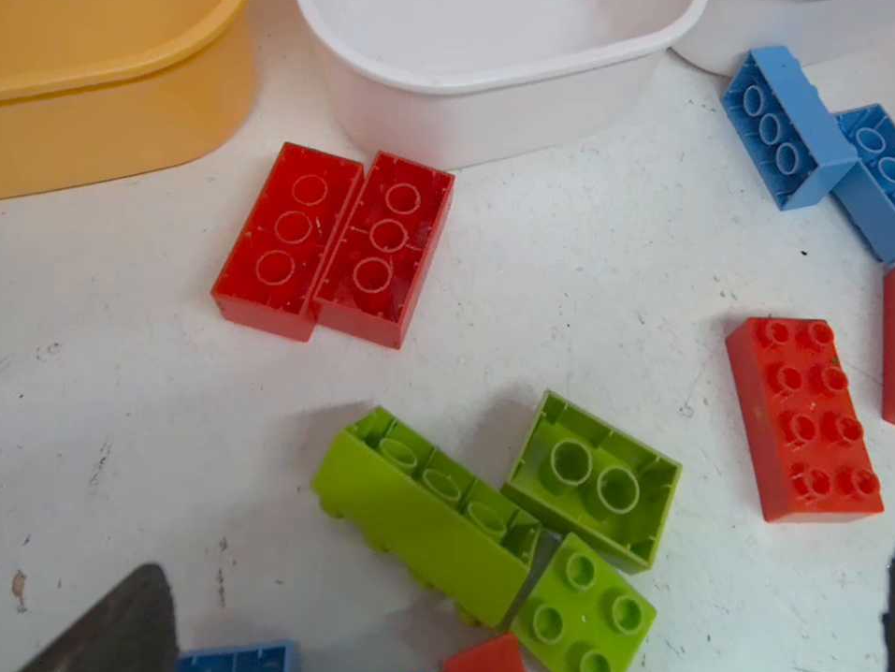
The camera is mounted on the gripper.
Input: To tow the small blue brick at pixel [794, 140] toward the nearer side edge of the picture, do you pull it right?
Output: yes
Input: If the frame stays fixed, which way must the picture move to put the small blue brick at pixel [794, 140] in the centre, right or left?
Output: left
Input: If a depth cutoff kept only the closer of the lime green lego at pixel [420, 506] and the small blue brick at pixel [794, 140], would the lime green lego at pixel [420, 506] be kept?
Output: yes
